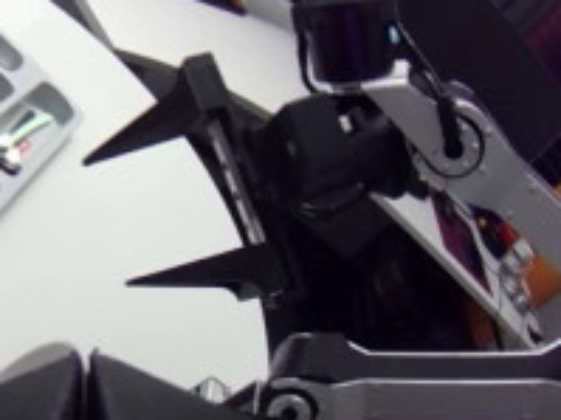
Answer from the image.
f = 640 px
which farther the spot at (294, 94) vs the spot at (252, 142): The spot at (294, 94)
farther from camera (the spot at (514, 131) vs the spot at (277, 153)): The spot at (514, 131)
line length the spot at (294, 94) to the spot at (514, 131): 77.0 centimeters
